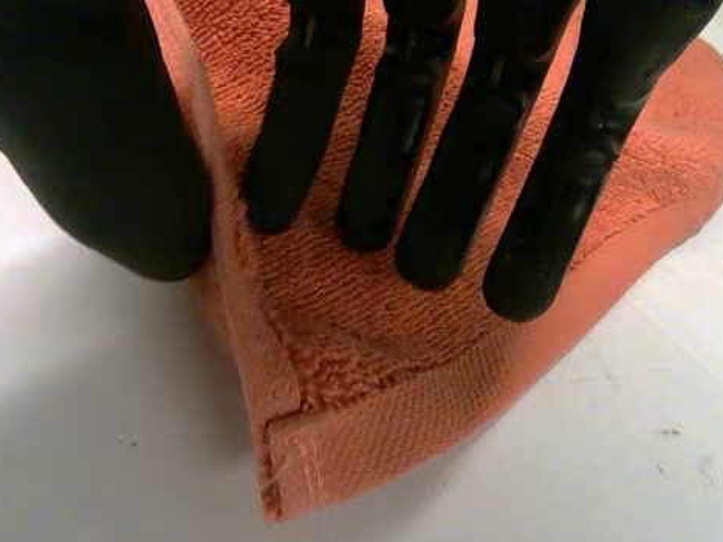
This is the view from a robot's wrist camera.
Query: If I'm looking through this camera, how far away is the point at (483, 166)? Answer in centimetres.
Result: 12.4
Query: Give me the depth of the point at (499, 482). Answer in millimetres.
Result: 125
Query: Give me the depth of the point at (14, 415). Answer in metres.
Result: 0.095
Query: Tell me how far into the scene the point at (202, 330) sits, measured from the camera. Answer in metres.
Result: 0.118
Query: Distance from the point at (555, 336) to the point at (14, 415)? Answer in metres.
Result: 0.122
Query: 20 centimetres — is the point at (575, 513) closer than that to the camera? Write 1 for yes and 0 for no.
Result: 1
